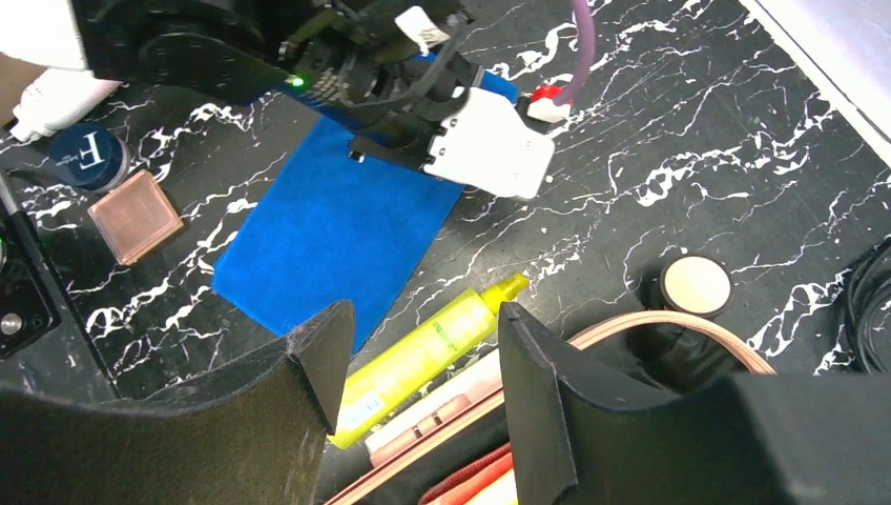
Q: Find the round compact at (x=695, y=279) in the image. Is the blue towel at (x=332, y=241) to the right or left of it?
A: Left.
Q: Does the gripper overshoot the blue towel at (x=332, y=241) with its fingertips when it advances 13 cm in its pointing direction? Yes or no?
A: No.
